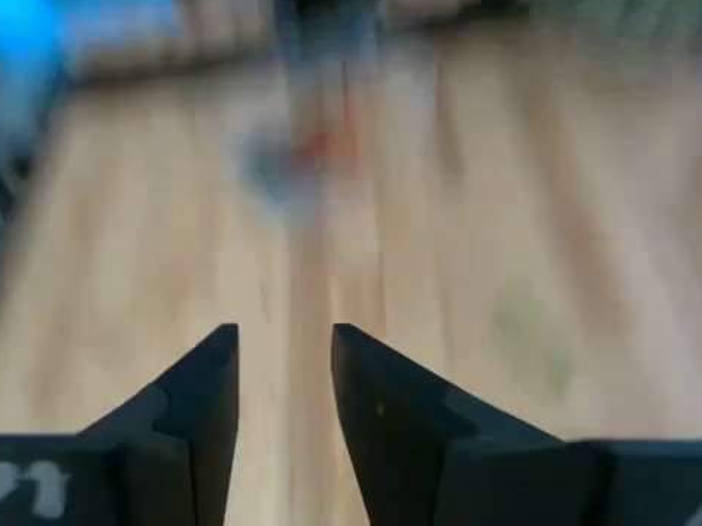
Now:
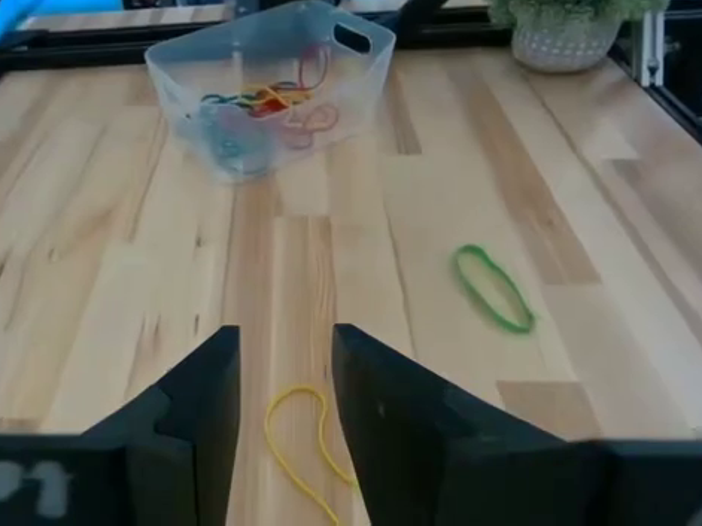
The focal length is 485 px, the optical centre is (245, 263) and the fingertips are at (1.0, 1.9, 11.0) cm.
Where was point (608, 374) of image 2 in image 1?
[635, 416]
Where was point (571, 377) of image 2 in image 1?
[599, 417]
